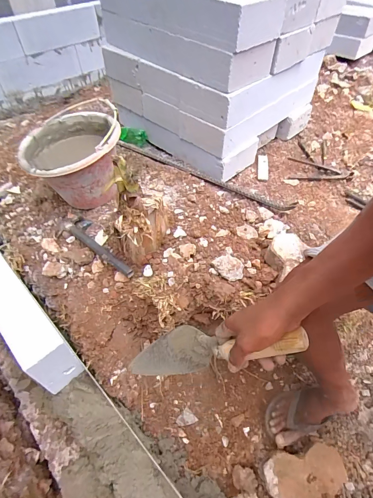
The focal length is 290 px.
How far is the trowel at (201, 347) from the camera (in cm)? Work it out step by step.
Opposite edges: (128, 366), (306, 332)
Real size ≈ 29.8 cm
Size in pixels = √((306 - 128)² + (366 - 332)²) = 181 px
Distance from the camera = focal length · real size / size in pixels = 290 · 29.8 / 181 = 47.7 cm
